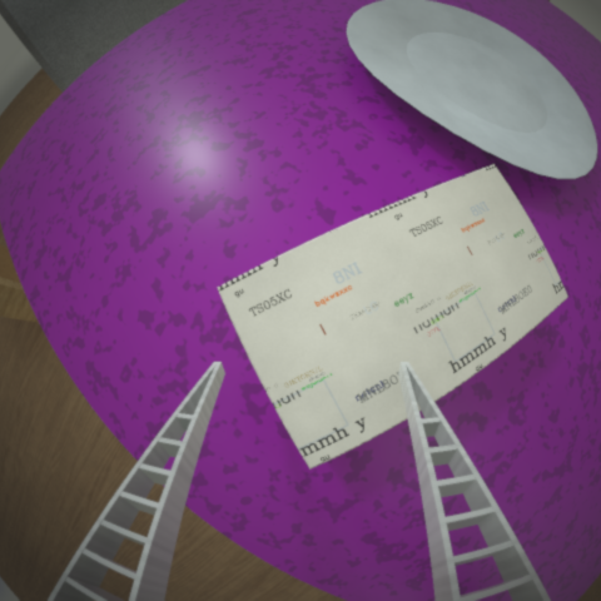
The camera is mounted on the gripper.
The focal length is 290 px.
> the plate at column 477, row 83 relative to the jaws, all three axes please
Right: 13.8 cm, up: 14.9 cm, forward: 18.1 cm
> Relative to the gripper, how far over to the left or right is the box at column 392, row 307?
Right: 3.3 cm
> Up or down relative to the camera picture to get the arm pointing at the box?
Up
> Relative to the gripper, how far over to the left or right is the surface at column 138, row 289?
Left: 10.7 cm
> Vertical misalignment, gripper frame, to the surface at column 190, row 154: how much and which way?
Up: 7.8 cm
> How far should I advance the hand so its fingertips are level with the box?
~1.9 cm
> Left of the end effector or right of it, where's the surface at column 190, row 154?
Left
